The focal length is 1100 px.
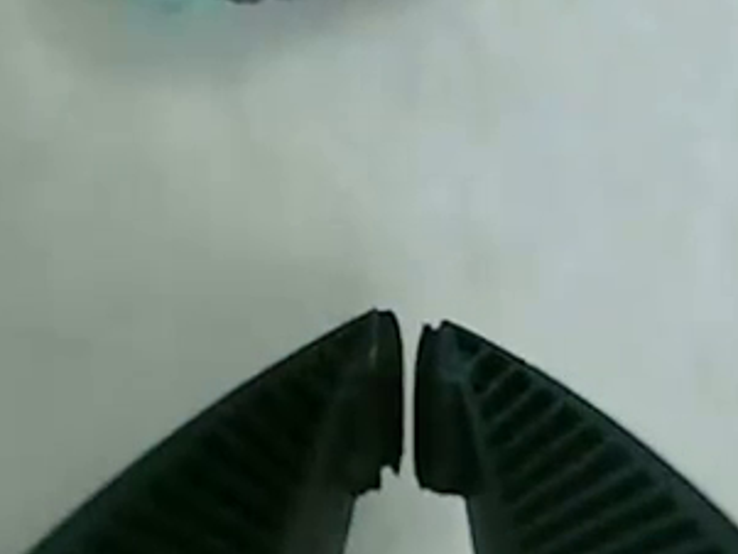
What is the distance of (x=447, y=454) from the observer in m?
0.13

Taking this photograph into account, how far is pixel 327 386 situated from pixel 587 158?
8.2 centimetres

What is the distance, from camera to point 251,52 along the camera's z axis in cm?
18.4

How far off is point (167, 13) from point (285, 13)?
0.063 ft

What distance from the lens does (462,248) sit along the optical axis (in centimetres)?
18.7

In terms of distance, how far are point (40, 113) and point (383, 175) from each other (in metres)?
0.06

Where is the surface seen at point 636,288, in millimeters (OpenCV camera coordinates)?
(46, 2, 189)

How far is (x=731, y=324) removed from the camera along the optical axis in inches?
7.43

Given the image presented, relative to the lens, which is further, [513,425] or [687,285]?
[687,285]

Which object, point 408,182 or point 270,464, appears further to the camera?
point 408,182

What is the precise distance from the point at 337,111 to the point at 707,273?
2.76 inches

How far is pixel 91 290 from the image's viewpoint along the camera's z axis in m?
0.18

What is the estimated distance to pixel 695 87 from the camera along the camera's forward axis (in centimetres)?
19.0

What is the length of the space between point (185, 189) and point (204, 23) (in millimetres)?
28

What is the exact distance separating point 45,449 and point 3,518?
0.01 metres

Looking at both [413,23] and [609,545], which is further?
[413,23]

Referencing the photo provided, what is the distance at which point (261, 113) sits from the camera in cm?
18.4

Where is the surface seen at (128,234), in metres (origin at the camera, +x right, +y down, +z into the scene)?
(-0.038, -0.007, 0.179)

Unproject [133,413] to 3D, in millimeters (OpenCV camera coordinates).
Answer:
(-36, 21, 178)

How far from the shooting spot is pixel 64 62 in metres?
0.18

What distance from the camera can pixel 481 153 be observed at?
0.19 metres
